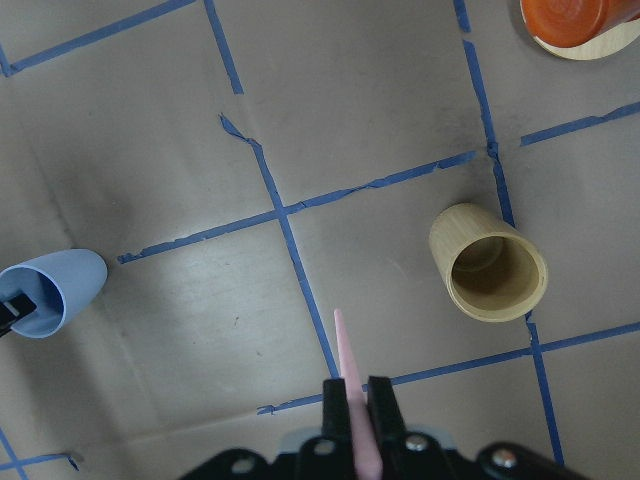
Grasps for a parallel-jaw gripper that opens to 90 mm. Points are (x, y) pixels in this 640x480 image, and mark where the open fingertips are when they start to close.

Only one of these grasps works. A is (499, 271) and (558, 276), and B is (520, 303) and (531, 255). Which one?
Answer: A

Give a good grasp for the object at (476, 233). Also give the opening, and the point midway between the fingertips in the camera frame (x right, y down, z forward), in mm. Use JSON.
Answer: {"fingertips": [[432, 261], [501, 213]], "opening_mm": 90, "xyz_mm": [155, 2, 510]}

